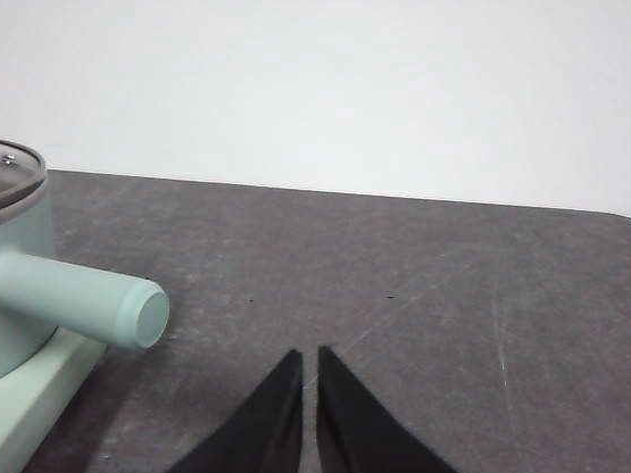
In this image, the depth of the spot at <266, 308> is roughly 44.2 cm.
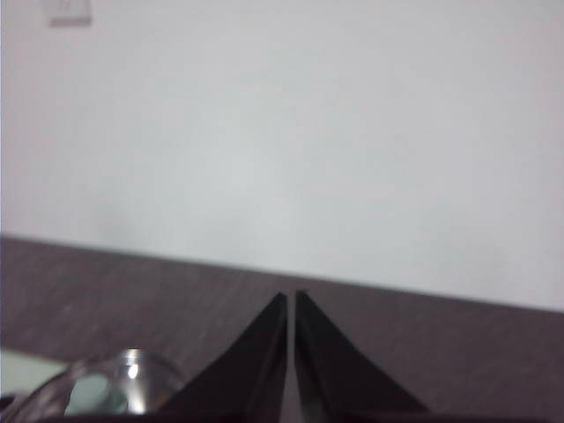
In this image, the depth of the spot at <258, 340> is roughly 9.1 cm.
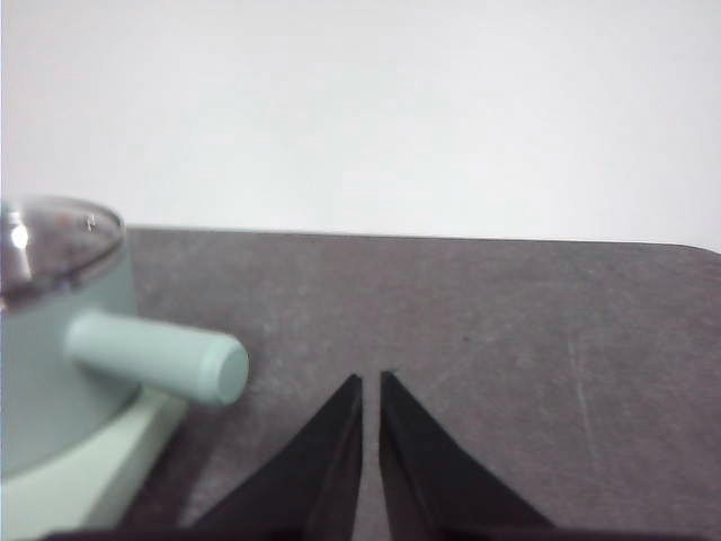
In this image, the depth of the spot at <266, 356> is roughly 44.2 cm.
